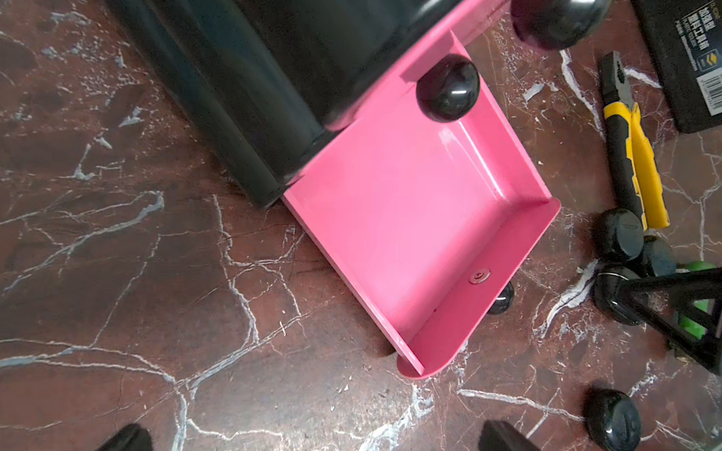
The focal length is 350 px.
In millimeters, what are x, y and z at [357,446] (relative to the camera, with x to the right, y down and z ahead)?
(-3, 141, 232)

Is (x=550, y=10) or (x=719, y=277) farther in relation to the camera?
(x=719, y=277)

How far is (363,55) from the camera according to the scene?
8.2 centimetres

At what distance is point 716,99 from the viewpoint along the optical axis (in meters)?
0.42

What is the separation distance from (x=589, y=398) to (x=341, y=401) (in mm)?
241

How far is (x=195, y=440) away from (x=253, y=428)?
3.4 cm

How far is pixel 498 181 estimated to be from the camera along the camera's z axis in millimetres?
307

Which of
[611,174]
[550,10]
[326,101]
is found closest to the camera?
[326,101]

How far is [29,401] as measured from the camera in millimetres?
157

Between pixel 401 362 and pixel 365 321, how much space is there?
0.04m

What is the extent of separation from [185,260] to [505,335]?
25.7 centimetres

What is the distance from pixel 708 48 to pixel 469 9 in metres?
0.49

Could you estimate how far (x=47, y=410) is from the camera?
16.0cm

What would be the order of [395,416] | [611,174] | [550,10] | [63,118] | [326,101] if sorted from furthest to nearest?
[611,174], [395,416], [63,118], [550,10], [326,101]

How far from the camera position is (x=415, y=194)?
27.2 centimetres

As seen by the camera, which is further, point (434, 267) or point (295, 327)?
point (434, 267)

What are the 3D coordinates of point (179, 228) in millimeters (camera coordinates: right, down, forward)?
(-113, 2, 203)

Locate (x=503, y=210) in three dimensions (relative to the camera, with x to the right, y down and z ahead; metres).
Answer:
(0.116, -0.011, 0.309)

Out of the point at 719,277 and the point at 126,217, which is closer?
the point at 126,217

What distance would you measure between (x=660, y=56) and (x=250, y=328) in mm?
528

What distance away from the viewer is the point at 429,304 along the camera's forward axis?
10.51 inches

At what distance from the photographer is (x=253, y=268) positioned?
22.0cm

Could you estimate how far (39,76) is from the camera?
18.1 cm
